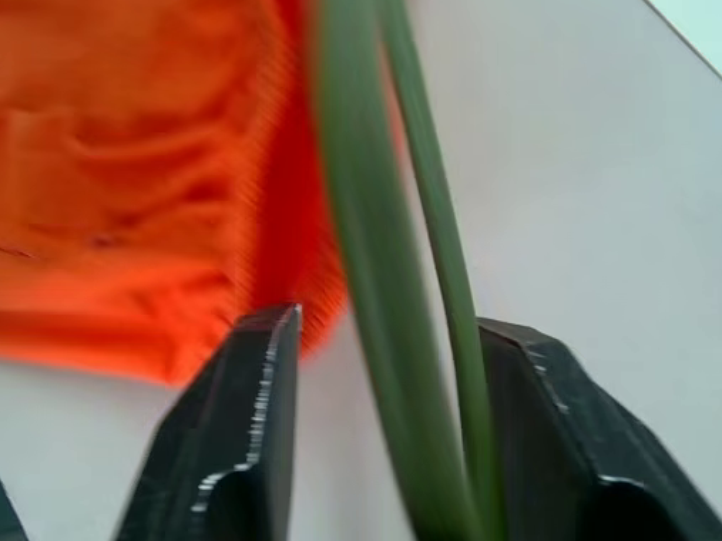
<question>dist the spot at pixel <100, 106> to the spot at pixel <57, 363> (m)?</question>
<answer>0.090</answer>
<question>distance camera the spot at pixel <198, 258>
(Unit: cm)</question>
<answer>16.6</answer>
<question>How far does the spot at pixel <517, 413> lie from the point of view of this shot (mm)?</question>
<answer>73</answer>
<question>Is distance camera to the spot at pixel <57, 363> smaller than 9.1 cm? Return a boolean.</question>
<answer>false</answer>
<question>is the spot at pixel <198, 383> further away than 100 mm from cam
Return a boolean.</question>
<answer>false</answer>
